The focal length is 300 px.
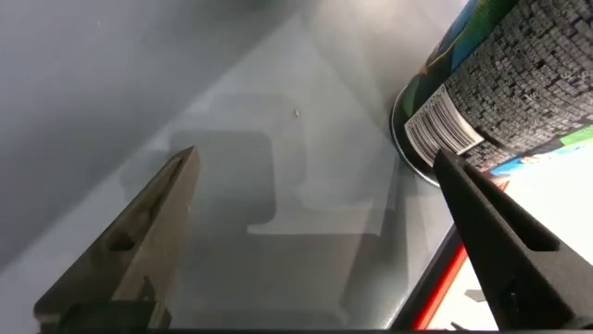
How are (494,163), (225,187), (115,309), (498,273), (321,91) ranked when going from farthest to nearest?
1. (321,91)
2. (225,187)
3. (494,163)
4. (498,273)
5. (115,309)

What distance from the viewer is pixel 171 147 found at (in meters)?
0.145

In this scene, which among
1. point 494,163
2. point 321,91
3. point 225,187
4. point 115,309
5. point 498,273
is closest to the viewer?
point 115,309

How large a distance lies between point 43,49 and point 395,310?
0.220 meters

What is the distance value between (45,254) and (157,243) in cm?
8.0

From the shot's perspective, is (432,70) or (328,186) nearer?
(432,70)

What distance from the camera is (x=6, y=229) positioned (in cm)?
12.8

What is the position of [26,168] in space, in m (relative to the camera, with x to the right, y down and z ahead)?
(-0.125, -0.002, 0.137)

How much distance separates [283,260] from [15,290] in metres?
0.109

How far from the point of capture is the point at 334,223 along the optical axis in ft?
0.451

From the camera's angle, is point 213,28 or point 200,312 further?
point 213,28

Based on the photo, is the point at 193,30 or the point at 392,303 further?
the point at 193,30

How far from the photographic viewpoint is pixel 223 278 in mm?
127

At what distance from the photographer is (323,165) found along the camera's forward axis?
147mm

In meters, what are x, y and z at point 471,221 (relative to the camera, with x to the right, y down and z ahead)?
(0.057, 0.016, 0.099)

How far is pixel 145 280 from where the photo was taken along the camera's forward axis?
7.7 cm

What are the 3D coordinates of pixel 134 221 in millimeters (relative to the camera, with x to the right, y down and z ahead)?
(-46, 13, 83)

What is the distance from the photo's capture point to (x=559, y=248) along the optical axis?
78 mm

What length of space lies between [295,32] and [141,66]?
3.43 inches

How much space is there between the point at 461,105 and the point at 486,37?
23 mm

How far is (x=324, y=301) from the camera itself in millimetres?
126

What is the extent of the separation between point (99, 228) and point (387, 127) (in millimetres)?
144

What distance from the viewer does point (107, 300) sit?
63 mm
